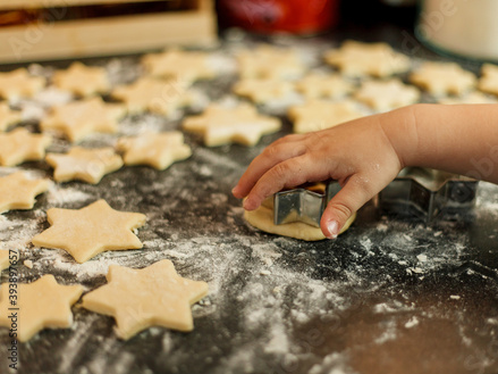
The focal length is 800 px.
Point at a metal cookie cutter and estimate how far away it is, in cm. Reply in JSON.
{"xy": [428, 194], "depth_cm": 46.4}
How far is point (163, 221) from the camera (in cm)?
46.8
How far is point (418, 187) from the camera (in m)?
0.47
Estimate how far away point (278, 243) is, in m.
0.45
